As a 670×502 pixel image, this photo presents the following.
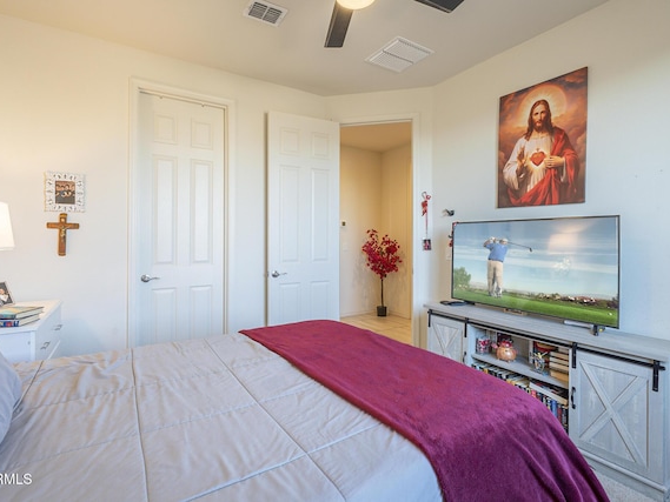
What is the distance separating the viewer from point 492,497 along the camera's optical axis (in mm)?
936

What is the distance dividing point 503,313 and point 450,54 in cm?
205

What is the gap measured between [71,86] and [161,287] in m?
1.59

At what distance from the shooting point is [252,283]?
10.5 feet

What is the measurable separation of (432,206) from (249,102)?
6.40 ft

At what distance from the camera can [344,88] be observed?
11.1 ft

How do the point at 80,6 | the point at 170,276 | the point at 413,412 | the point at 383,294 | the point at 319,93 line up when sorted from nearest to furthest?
the point at 413,412 → the point at 80,6 → the point at 170,276 → the point at 319,93 → the point at 383,294

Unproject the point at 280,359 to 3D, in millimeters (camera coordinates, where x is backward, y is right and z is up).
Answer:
(-1509, -236, -469)

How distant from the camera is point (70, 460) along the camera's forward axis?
0.79m

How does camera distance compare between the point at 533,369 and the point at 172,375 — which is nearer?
the point at 172,375

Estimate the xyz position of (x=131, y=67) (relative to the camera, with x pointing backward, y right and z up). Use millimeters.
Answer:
(-2641, -1569, 1413)

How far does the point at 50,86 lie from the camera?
7.77 feet

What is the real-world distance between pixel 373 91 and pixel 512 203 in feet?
5.65

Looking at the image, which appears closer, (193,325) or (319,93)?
(193,325)

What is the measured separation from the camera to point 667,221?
1.99 meters

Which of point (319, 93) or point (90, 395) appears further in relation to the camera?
point (319, 93)

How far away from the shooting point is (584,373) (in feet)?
6.36

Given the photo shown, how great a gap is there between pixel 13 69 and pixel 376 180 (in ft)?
14.8

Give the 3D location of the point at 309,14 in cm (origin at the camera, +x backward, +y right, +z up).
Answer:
(-227, -17, 154)

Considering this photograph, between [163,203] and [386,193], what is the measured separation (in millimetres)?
3735

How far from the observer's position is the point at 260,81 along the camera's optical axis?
10.6 ft

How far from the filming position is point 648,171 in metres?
2.06

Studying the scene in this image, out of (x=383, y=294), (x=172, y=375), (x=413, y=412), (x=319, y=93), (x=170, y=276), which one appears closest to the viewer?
(x=413, y=412)
